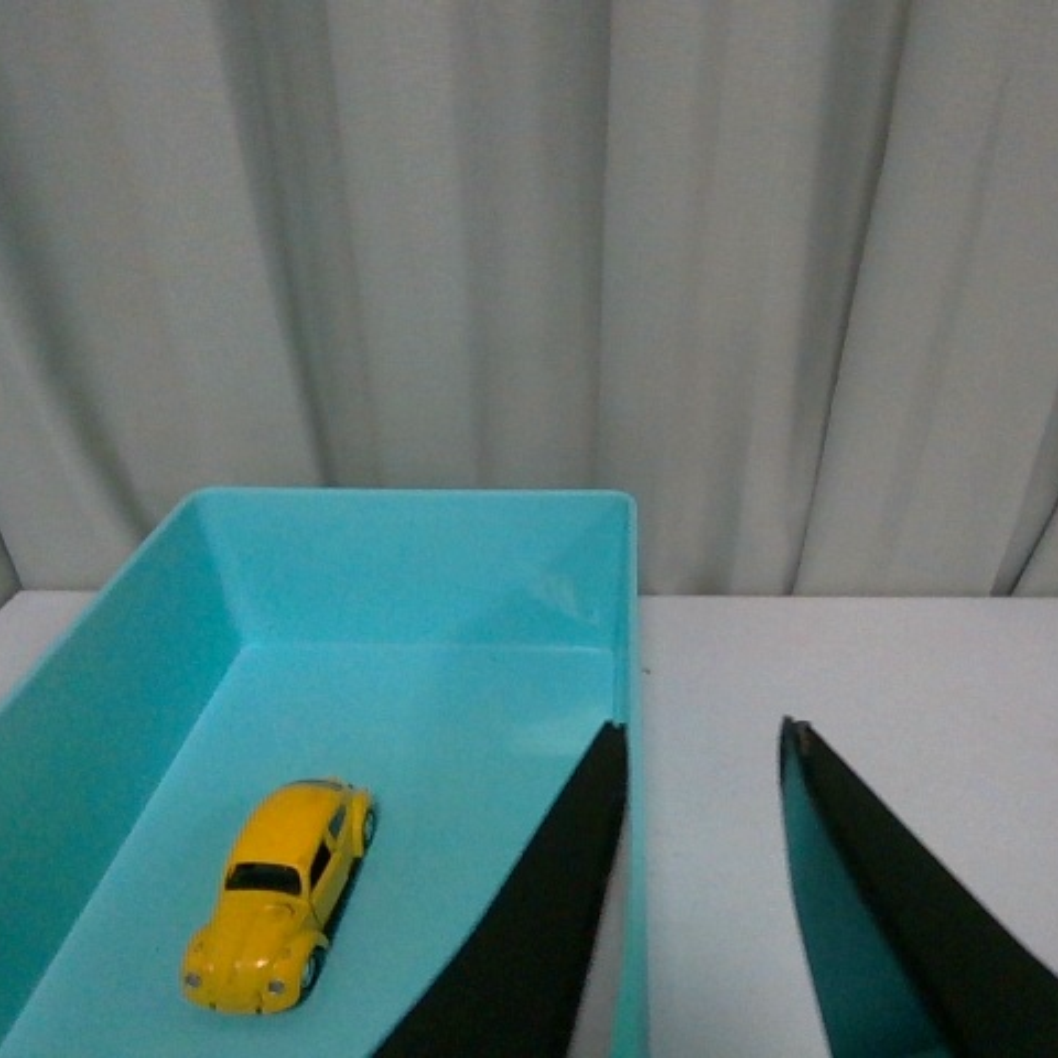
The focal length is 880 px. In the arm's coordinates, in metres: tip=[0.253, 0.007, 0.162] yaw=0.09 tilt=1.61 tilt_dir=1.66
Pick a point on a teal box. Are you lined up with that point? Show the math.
Teal box: at (426, 649)
Going straight down, the gripper lands: below the image
Error right in the image ≈ -0.108 m
Error up in the image ≈ 0.346 m
Image right, in the arm's axes = (cos(yaw), sin(yaw)) = (cos(0.09), sin(0.09)) = (0.996, 0.090)
Image up, in the arm's axes = (-sin(yaw), cos(yaw)) = (-0.090, 0.996)
Move = error right * image right + error up * image up = -0.108 * (0.996, 0.090) + 0.346 * (-0.090, 0.996) = (-0.139, 0.335) m
Goal = tip + move = (0.253, 0.007) + (-0.139, 0.335) = (0.114, 0.342) m
Distance to move = sqrt((-0.139)^2 + 0.335^2) = 0.363 m
Lined up (within 0.02 m)? 0.363 >= 0.02, so no
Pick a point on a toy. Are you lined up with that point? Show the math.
Toy: at (254, 959)
Going straight down, the gripper lands: below the image
Error right in the image ≈ -0.130 m
Error up in the image ≈ 0.127 m
Image right, in the arm's axes = (cos(yaw), sin(yaw)) = (cos(0.09), sin(0.09)) = (0.996, 0.090)
Image up, in the arm's axes = (-sin(yaw), cos(yaw)) = (-0.090, 0.996)
Move = error right * image right + error up * image up = -0.130 * (0.996, 0.090) + 0.127 * (-0.090, 0.996) = (-0.141, 0.115) m
Goal = tip + move = (0.253, 0.007) + (-0.141, 0.115) = (0.112, 0.122) m
Distance to move = sqrt((-0.141)^2 + 0.115^2) = 0.182 m
Lined up (within 0.02 m)? 0.182 >= 0.02, so no
